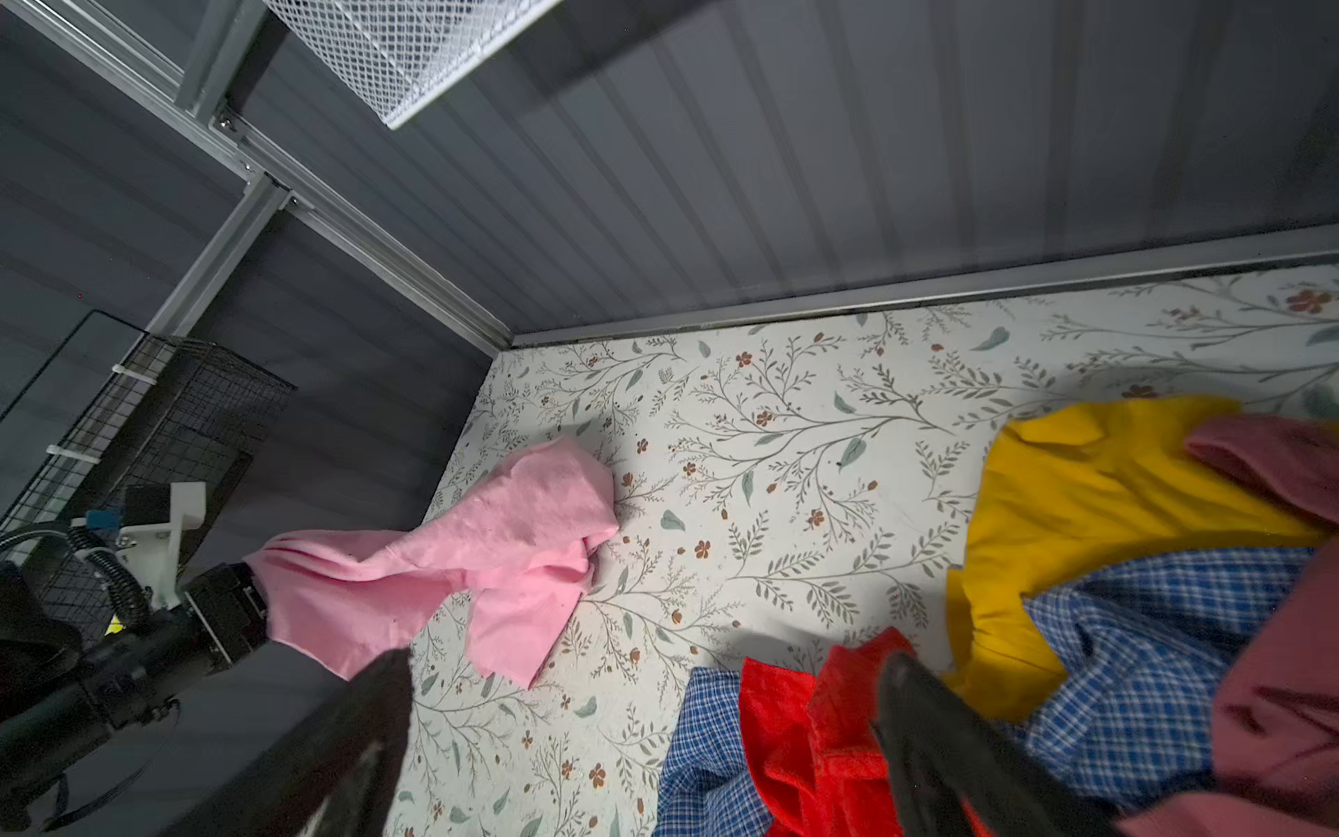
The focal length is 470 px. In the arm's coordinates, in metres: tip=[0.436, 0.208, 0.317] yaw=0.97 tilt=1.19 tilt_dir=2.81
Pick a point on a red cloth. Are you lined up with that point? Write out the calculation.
Red cloth: pixel (825, 719)
Spot straight below the gripper: (863, 733)
Gap right in the image: about -0.019 m
Gap up in the image: about 0.006 m
Image right, in the arm's axes = (cos(yaw), sin(yaw)) = (cos(0.97), sin(0.97)) = (0.565, 0.825)
Image up, in the arm's axes = (-sin(yaw), cos(yaw)) = (-0.825, 0.565)
Move = gap right * image right + gap up * image up = -0.019 * (0.565, 0.825) + 0.006 * (-0.825, 0.565) = (-0.016, -0.012) m
New position = tip + move = (0.436, 0.208) + (-0.016, -0.012) = (0.420, 0.196) m
Distance to move = sqrt((-0.016)^2 + (-0.012)^2) = 0.02000 m
Lined up (within 0.02 m)? 0.02000 >= 0.02, so no
